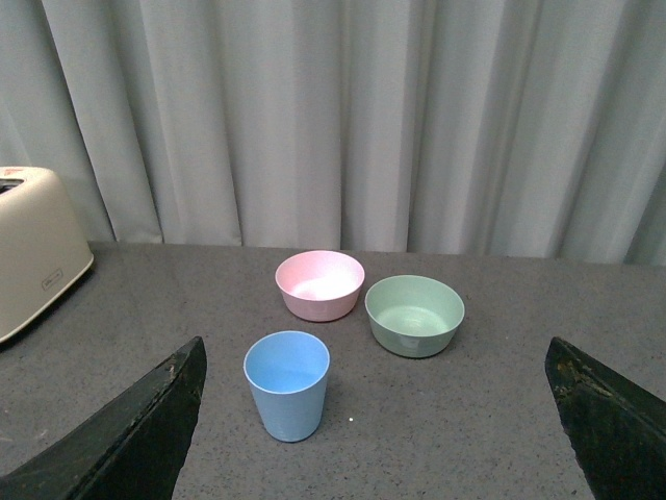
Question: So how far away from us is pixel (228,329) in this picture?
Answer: around 52.9 centimeters

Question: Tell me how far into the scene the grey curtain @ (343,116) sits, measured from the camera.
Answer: around 60.1 centimeters

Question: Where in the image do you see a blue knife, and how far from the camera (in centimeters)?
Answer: not in the image

